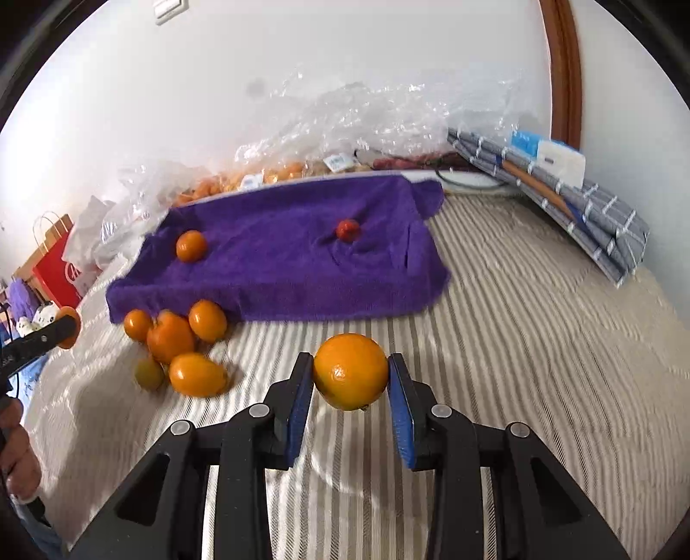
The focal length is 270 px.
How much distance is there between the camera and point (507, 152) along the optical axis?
0.252 meters

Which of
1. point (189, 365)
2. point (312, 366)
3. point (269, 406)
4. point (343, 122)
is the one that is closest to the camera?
point (269, 406)

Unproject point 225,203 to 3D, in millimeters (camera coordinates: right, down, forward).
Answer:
(-186, -135, 352)

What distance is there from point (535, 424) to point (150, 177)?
1.831 feet

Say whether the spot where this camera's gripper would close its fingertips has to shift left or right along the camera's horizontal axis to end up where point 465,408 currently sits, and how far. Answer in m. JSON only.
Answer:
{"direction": "right", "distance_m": 0.066}

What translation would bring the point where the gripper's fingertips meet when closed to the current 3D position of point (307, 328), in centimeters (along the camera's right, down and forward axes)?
(-3.3, -1.1, 6.6)

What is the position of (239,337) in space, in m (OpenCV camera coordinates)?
(-0.088, 0.035, 0.196)

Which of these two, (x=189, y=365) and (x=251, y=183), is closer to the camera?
(x=189, y=365)

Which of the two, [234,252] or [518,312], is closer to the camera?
[518,312]

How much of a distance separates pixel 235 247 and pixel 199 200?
6.27 inches

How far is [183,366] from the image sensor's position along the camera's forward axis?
0.483 feet

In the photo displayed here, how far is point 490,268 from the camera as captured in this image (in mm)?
218

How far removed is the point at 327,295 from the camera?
182 millimetres

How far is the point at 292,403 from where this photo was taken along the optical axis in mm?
79

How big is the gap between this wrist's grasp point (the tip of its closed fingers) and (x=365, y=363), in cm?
2.8

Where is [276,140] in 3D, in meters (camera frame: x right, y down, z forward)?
(-0.138, -0.287, 0.426)

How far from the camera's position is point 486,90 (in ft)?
1.129

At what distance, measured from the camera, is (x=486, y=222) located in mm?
277

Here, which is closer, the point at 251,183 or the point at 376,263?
the point at 376,263

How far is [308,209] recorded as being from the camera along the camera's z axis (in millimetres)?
329

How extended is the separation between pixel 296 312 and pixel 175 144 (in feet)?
1.815

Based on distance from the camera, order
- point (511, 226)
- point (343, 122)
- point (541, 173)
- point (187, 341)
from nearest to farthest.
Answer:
point (187, 341)
point (541, 173)
point (511, 226)
point (343, 122)

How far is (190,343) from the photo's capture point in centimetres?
17.9

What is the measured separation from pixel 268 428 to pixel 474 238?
26.1 cm

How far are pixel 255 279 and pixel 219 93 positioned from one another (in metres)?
0.475

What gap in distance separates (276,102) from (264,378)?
1.598 feet

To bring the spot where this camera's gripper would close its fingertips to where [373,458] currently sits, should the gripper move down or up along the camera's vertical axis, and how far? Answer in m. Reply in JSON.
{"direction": "down", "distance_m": 0.051}
